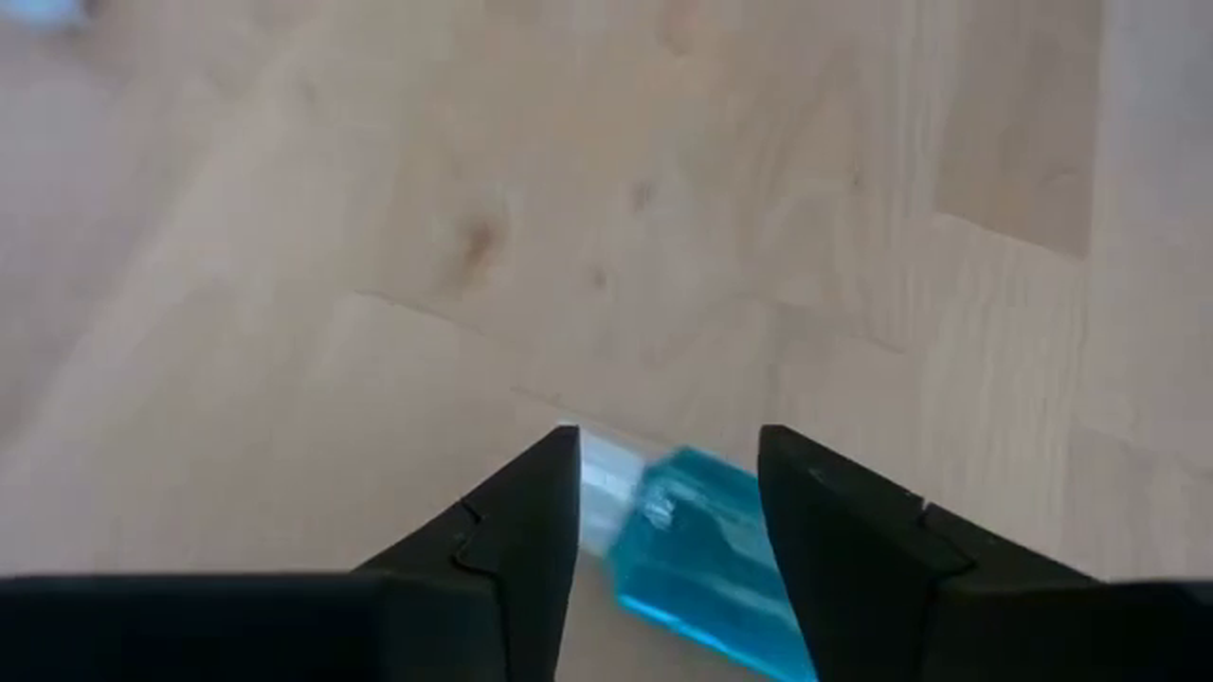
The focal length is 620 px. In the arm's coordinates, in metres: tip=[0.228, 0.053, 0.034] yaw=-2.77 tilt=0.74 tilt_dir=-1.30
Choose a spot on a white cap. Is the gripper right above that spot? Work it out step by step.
White cap: at (613, 465)
Going straight down, the gripper lands at: (647, 472)
Gap right in the picture ≈ -0.008 m
Gap up in the picture ≈ 0.002 m
Picture right, in the arm's axes = (cos(yaw), sin(yaw)) = (cos(-2.77), sin(-2.77)) = (-0.932, -0.363)
Picture up, in the arm's axes = (-sin(yaw), cos(yaw)) = (0.363, -0.932)
Move = gap right * picture right + gap up * picture up = -0.008 * (-0.932, -0.363) + 0.002 * (0.363, -0.932) = (0.008, 0.001) m
New position = tip + move = (0.228, 0.053) + (0.008, 0.001) = (0.236, 0.054) m
Distance to move = sqrt(0.008^2 + 0.001^2) = 0.008 m
Lined up (within 0.02 m)? 0.008 < 0.02, so yes
